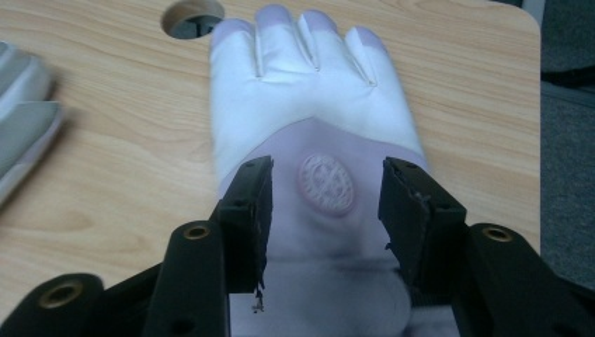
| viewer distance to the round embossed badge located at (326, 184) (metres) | 0.111 |
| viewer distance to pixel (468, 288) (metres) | 0.065 |
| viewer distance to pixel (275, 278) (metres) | 0.105 |
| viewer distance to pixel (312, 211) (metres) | 0.107 |
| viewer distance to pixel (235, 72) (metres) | 0.164 |
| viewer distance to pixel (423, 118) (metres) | 0.187 |
